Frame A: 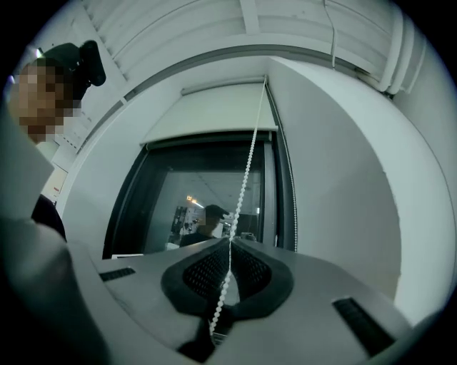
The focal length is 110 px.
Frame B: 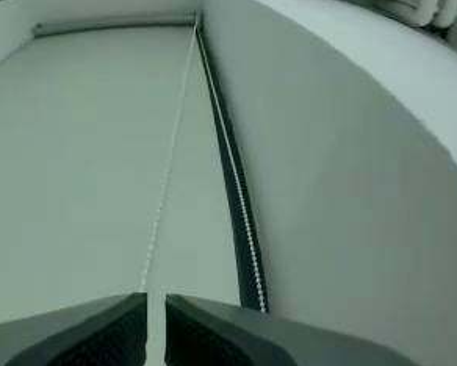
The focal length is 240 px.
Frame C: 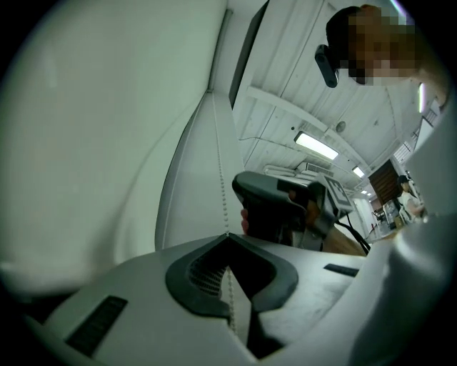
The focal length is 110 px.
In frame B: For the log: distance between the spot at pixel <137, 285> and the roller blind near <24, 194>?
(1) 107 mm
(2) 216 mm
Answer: (2)
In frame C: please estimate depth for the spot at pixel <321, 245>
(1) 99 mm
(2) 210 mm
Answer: (1)
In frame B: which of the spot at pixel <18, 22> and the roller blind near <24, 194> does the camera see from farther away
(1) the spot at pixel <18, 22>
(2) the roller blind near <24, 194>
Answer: (1)
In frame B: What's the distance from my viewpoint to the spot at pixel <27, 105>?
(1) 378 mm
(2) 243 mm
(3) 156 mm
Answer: (1)
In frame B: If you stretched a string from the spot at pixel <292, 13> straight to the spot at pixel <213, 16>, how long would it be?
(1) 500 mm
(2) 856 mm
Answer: (1)
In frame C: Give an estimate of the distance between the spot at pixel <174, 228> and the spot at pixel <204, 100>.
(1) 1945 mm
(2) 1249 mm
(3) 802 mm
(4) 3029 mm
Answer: (3)
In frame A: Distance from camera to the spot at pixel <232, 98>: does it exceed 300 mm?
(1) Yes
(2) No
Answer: (1)
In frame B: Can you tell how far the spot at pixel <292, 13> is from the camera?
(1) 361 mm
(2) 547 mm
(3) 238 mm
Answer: (3)
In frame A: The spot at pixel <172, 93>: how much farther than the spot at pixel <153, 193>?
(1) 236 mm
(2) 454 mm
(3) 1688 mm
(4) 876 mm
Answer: (1)
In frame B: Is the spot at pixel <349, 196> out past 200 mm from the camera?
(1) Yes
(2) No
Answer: (2)
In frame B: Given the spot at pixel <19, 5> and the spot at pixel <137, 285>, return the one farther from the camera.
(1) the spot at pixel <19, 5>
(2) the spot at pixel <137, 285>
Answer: (1)
